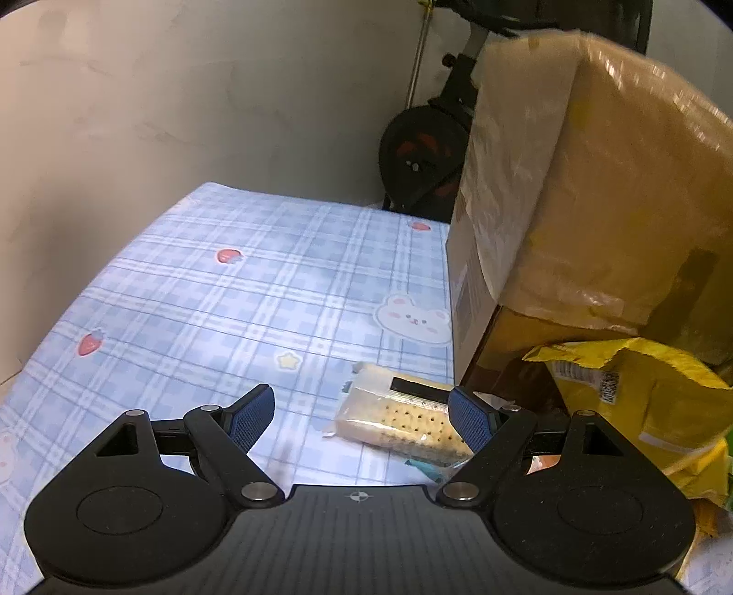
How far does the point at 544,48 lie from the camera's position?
0.12m

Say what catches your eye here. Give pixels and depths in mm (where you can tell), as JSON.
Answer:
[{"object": "blue plaid tablecloth", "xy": [228, 293], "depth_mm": 336}, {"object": "clear-wrapped cracker pack", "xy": [396, 419]}, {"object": "yellow snack bag", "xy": [642, 403]}, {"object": "tall taped cardboard box", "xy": [572, 182], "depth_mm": 126}]

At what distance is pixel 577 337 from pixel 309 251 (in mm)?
309

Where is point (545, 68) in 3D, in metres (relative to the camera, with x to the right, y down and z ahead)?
(0.095, -0.127, 0.126)

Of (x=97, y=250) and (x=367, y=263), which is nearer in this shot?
(x=367, y=263)

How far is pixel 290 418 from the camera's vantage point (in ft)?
0.80

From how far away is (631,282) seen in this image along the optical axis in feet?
0.47

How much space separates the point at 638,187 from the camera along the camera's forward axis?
0.11m

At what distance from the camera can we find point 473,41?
2.654ft

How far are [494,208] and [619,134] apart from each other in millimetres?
117

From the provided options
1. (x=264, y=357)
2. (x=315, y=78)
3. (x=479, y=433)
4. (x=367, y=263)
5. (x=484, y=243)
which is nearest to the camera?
(x=479, y=433)

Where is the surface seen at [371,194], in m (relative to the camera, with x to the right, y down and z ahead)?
(0.033, -0.534, 1.506)

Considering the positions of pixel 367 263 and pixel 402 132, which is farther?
pixel 402 132

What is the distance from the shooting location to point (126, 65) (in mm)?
526

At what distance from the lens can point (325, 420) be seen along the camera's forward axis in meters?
0.24

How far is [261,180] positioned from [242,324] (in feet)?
3.05

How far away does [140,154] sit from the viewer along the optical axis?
71.4 centimetres

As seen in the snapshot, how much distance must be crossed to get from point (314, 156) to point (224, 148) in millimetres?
366
